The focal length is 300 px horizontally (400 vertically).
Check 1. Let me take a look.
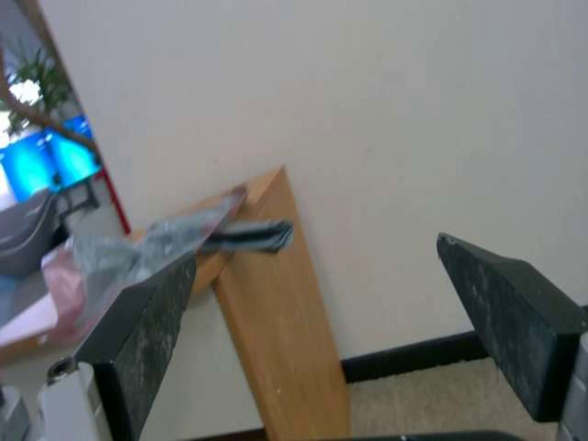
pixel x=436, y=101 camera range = 542 millimeters
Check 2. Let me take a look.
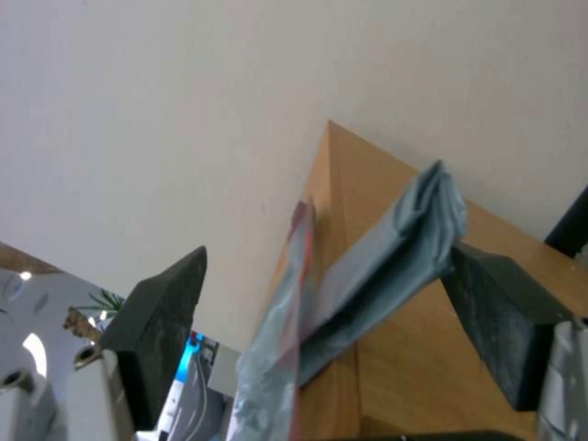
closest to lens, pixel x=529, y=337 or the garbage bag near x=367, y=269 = Pixel x=529, y=337
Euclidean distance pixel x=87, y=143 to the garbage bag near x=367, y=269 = 525 millimeters
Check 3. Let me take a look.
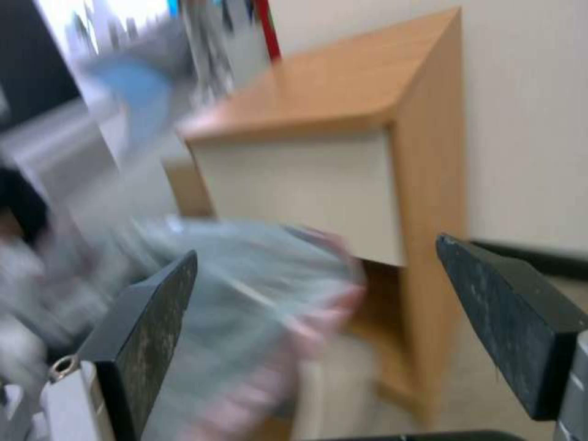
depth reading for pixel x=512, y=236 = 657 millimeters
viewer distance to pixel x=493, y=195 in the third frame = 637 millimeters
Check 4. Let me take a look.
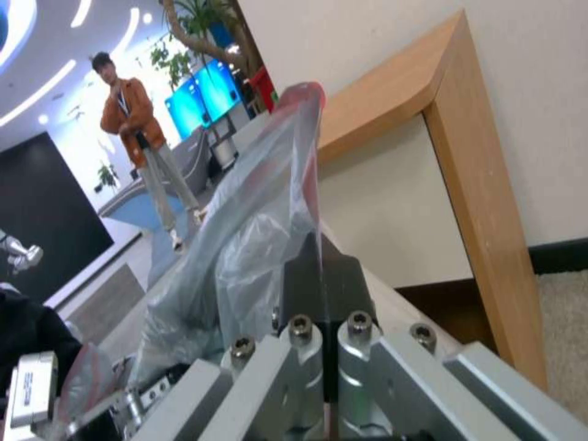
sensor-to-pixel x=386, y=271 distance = 384 millimeters
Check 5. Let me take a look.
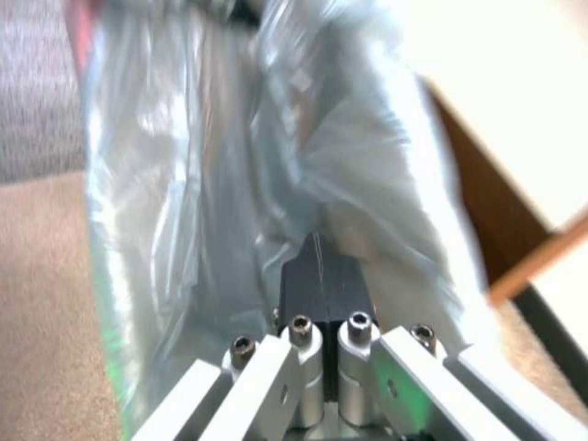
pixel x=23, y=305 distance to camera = 347 millimeters
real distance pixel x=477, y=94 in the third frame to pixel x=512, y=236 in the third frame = 260 millimeters
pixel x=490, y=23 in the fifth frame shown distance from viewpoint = 287 millimeters
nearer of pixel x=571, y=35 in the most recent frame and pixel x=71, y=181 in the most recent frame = Pixel x=571, y=35 in the most recent frame
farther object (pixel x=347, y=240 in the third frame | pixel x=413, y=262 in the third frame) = Pixel x=347, y=240 in the third frame
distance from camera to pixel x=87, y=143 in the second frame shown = 479 millimeters
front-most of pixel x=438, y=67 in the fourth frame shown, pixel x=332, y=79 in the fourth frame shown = Pixel x=438, y=67 in the fourth frame shown
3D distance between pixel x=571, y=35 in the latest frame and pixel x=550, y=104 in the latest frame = 40 millimeters
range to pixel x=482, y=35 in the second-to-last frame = 511 millimeters
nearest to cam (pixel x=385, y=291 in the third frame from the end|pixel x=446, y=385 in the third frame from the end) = Pixel x=446, y=385 in the third frame from the end
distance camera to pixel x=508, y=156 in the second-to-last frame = 568 millimeters
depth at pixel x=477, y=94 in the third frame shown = 568 millimeters
